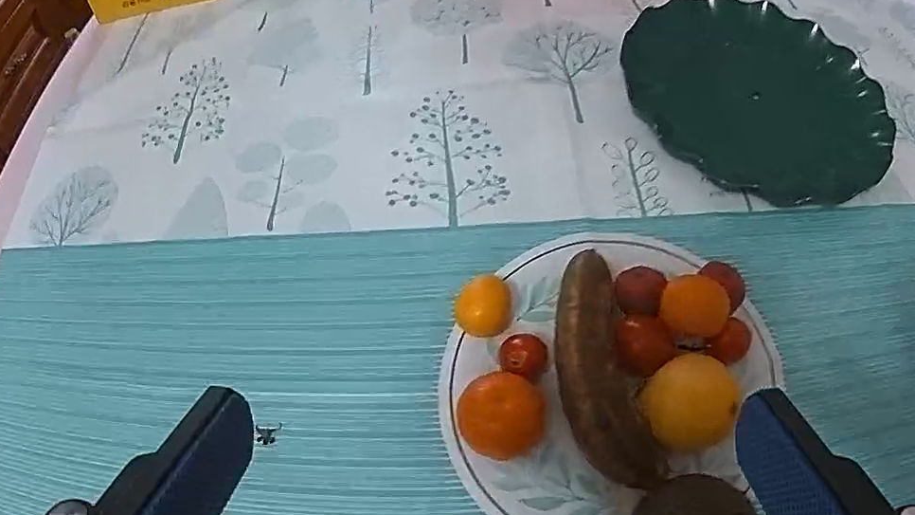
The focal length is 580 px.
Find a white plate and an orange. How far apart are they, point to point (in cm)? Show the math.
White plate: pixel (546, 496), depth ≈ 28.4 cm
Orange: pixel (498, 414), depth ≈ 27.6 cm
Difference in the image plane ≈ 5.6 cm
Depth difference = 28.4 - 27.6 = 0.8 cm
Distance = sqrt(difference in the image plane^2 + depth difference^2) = sqrt(5.6^2 + 0.8^2) = 5.7 cm
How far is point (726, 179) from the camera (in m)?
0.371
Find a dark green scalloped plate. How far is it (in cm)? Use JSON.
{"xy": [745, 93], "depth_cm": 43.6}
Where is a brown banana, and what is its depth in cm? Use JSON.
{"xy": [609, 427], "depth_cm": 27.3}
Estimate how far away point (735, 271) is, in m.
0.329
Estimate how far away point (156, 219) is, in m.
0.391
